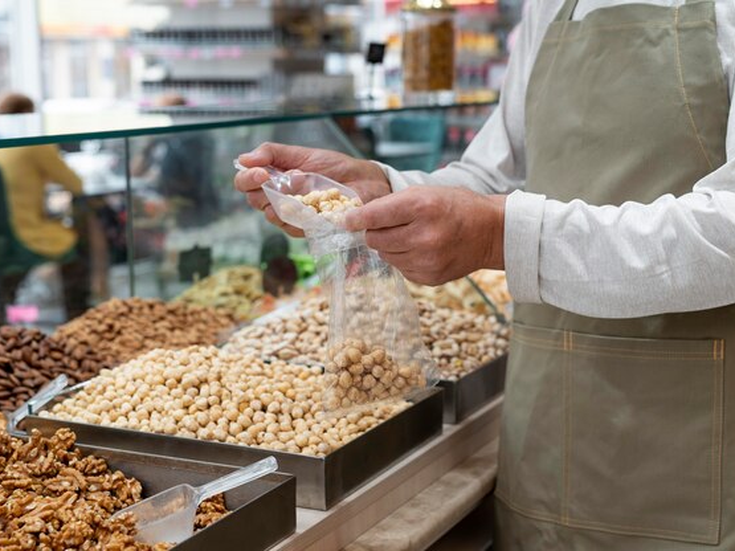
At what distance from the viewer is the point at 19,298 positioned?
10.9 ft

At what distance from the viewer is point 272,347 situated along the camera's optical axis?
7.95 ft

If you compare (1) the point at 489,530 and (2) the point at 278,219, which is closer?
(2) the point at 278,219

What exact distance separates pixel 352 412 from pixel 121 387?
0.50m

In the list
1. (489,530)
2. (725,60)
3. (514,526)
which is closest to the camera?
(725,60)

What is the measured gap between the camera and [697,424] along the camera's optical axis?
5.97 feet

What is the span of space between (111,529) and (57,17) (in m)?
8.33

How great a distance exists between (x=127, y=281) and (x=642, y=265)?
1.93 meters

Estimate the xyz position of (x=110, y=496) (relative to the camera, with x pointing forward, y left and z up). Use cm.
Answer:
(165, 40, -34)

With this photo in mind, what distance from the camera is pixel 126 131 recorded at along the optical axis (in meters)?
2.24

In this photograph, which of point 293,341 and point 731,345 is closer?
point 731,345

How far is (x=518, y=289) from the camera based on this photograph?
5.29 feet

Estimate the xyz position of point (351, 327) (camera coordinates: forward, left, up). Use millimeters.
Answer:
(1782, 26, -87)

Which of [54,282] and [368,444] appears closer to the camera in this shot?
[368,444]

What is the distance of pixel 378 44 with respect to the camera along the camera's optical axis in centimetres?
338

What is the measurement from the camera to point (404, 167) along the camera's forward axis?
345 cm

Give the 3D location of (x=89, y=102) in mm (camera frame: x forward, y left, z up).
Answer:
(8238, 2147, 1334)

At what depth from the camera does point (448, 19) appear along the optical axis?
3933mm

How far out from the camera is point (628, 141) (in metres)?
1.81

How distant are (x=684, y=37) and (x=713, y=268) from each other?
1.50 feet

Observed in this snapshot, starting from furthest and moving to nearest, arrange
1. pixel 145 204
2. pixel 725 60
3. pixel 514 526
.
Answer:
pixel 145 204, pixel 514 526, pixel 725 60

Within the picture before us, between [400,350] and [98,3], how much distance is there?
8.30 meters

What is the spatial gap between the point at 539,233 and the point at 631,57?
454 mm
